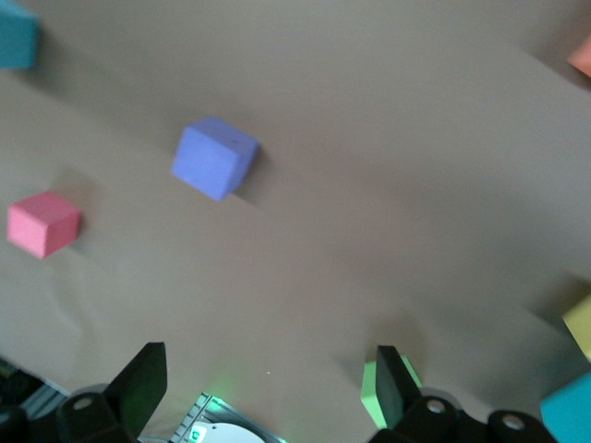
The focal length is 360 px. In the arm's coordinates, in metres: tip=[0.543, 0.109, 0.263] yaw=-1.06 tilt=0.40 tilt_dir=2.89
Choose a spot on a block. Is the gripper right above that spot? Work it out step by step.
Block: pixel (216, 152)
Where the gripper would land: (353, 185)
Error right in the picture ≈ -0.135 m
Error up in the picture ≈ 0.042 m
Picture right, in the arm's axes = (cos(yaw), sin(yaw)) = (cos(-1.06), sin(-1.06)) = (0.489, -0.872)
Picture up, in the arm's axes = (-sin(yaw), cos(yaw)) = (0.872, 0.489)
Move = error right · picture right + error up · picture up = -0.135 · (0.489, -0.872) + 0.042 · (0.872, 0.489) = (-0.029, 0.138) m
New position = tip + move = (0.543, 0.109) + (-0.029, 0.138) = (0.514, 0.247) m
Length of the move = √((-0.029)² + 0.138²) = 0.141 m
Lined up (within 0.02 m)? 0.141 ≥ 0.02, so no
